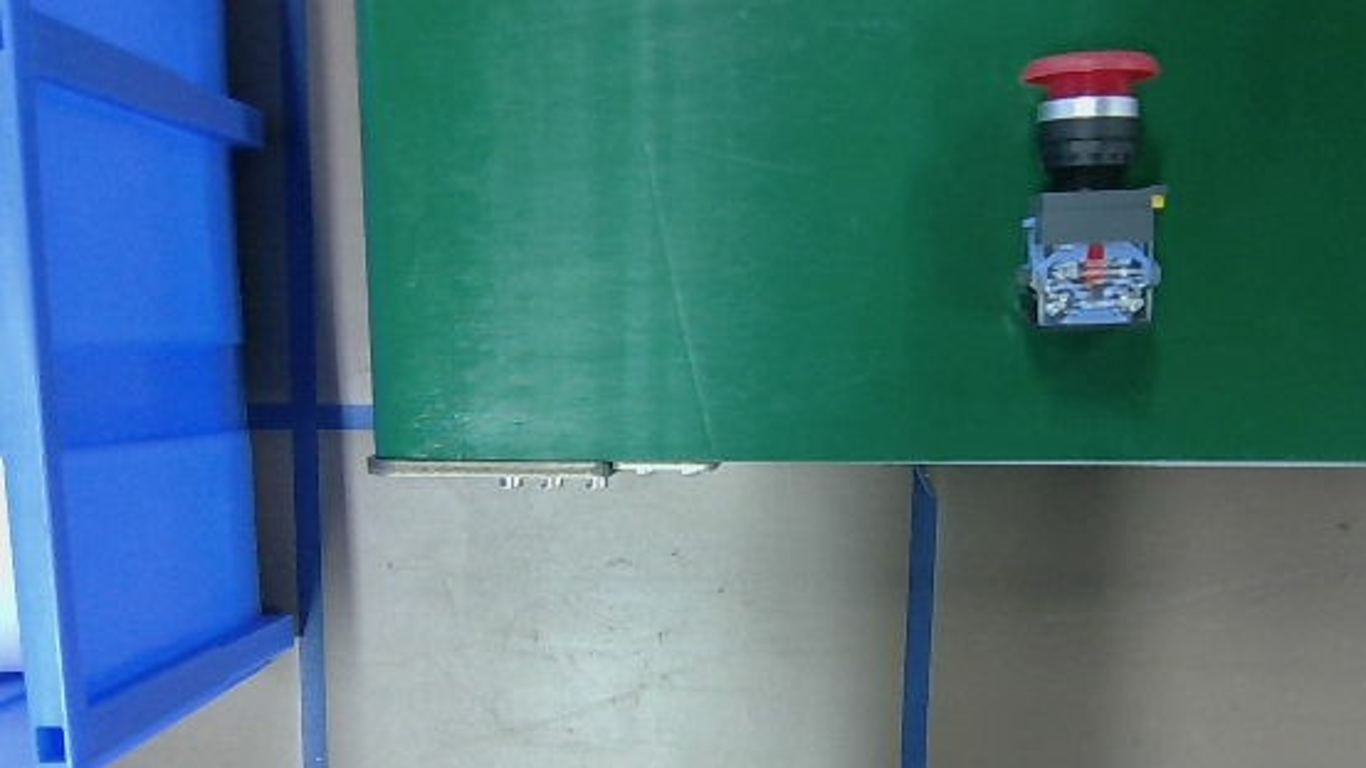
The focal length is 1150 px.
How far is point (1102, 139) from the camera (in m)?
0.33
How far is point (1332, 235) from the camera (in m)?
0.36
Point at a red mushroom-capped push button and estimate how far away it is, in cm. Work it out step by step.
Location: (1095, 72)
Endpoints: (1023, 76), (1159, 70)
Size in pixels = sqrt((1159 - 1023)**2 + (76 - 70)**2) = 136 px
True size ~ 3.9 cm
Depth = focal length * true size / size in pixels = 1150 * 3.9 / 136 = 33.0 cm
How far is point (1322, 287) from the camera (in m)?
0.36
